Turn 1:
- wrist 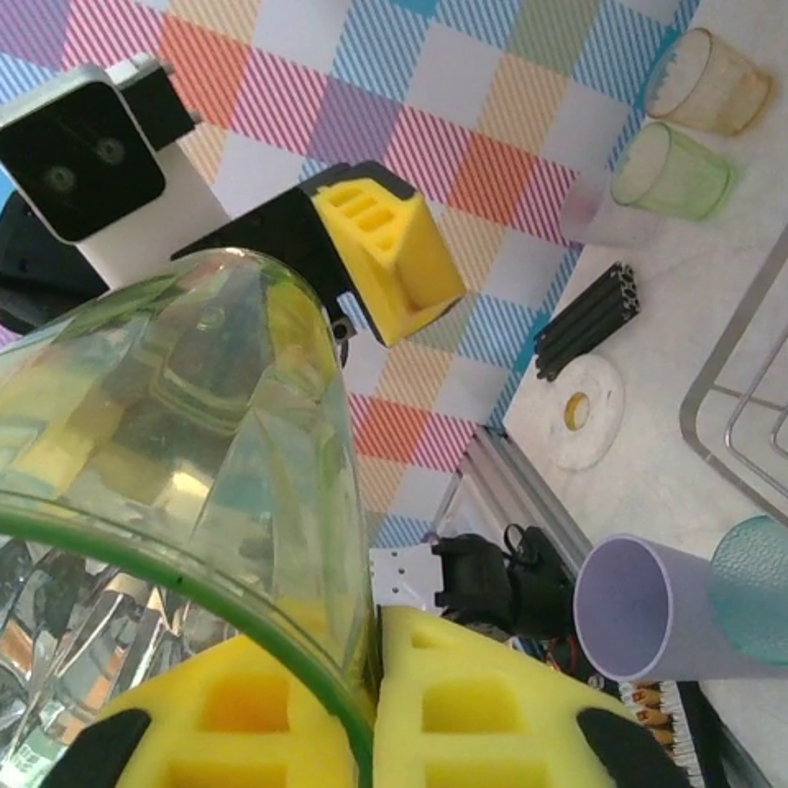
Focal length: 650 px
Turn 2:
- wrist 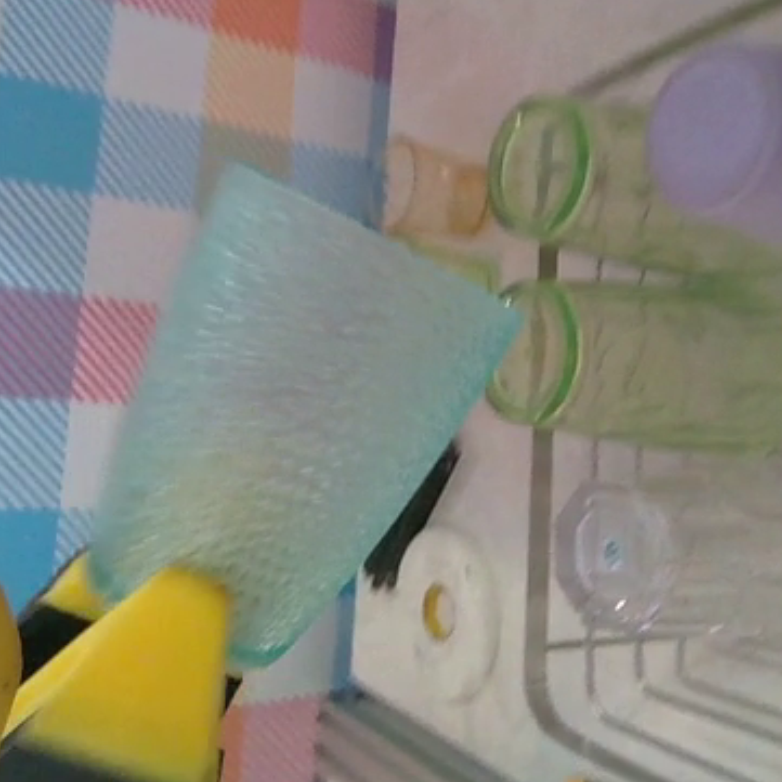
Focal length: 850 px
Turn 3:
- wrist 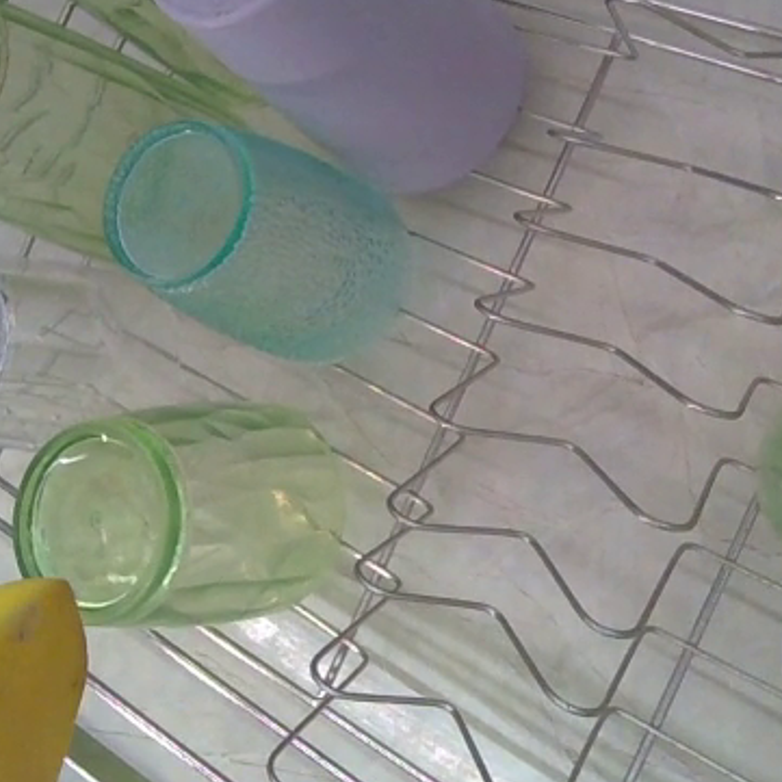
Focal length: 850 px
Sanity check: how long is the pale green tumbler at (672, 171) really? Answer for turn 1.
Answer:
It's about 9.3 centimeters long.
